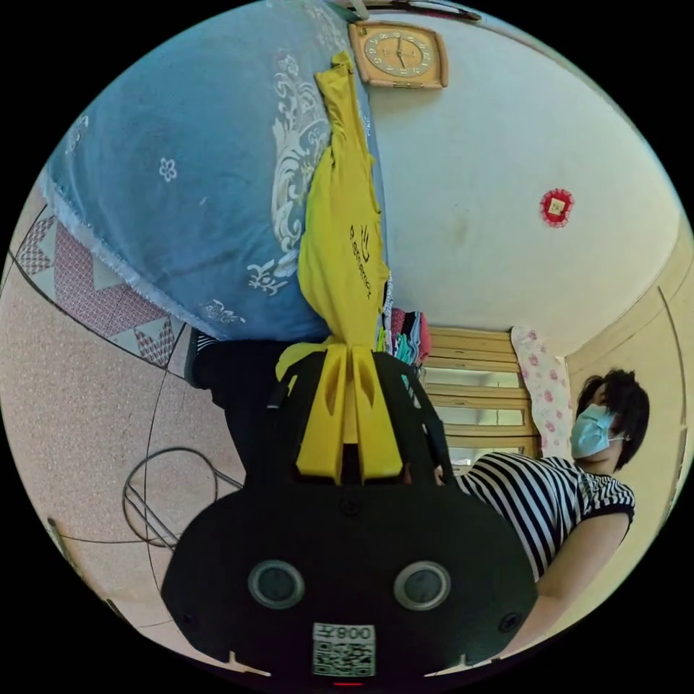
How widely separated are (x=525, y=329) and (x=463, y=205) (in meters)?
1.774

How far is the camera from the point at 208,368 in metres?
0.655

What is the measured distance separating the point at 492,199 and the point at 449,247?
1.770ft

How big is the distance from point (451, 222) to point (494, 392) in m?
1.660

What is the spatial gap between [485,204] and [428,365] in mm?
1665

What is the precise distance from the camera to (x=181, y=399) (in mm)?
734

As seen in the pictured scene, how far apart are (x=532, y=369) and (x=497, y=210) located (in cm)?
178.8

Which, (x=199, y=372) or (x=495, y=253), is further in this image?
(x=495, y=253)

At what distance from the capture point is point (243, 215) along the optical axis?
8.19 inches

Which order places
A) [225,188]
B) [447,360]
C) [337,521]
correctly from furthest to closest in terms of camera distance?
[447,360] > [225,188] > [337,521]

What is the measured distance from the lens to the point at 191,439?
77.1 cm

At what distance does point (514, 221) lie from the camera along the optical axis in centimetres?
98.4

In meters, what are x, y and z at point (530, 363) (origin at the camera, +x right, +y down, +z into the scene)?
(2.088, 0.129, 1.804)

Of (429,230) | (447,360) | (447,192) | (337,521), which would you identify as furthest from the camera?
(447,360)

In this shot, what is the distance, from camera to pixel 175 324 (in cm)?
69.3

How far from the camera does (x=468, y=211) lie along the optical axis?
3.529 ft

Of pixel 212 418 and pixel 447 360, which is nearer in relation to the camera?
pixel 212 418

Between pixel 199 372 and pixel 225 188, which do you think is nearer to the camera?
pixel 225 188

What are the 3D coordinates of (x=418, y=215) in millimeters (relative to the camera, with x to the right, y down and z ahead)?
(490, -1002, 1231)

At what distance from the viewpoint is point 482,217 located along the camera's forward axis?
107.5 cm

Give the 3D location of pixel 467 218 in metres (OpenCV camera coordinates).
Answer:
(0.834, -0.966, 1.130)

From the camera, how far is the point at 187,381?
0.758 m

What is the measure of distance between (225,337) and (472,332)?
2507 millimetres
